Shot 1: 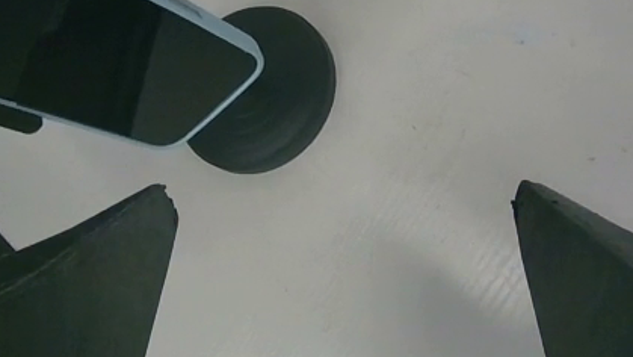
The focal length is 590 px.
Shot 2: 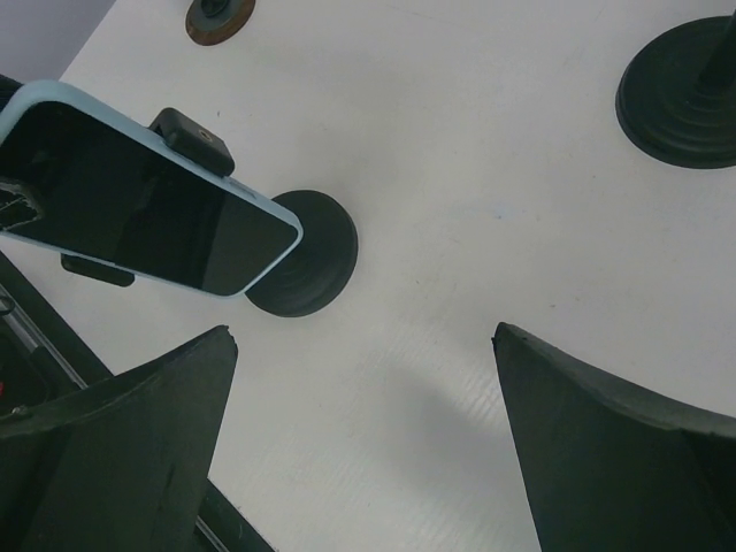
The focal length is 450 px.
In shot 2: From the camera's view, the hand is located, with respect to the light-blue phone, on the right.
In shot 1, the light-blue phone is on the left.
